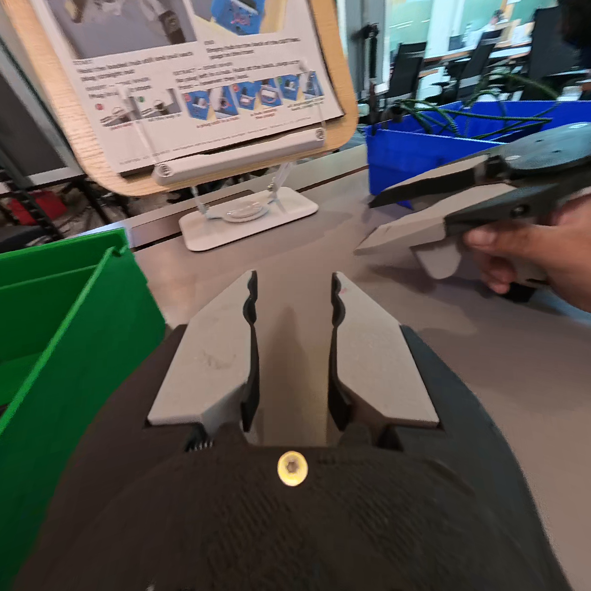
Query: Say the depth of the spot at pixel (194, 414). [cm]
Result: Roughly 6.3 cm.
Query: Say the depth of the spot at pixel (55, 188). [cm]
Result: Roughly 350.9 cm.
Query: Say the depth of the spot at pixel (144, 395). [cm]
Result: Roughly 6.8 cm.
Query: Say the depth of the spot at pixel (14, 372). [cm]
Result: Roughly 23.6 cm.
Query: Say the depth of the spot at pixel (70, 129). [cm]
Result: Roughly 25.3 cm.
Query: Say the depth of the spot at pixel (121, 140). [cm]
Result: Roughly 26.4 cm.
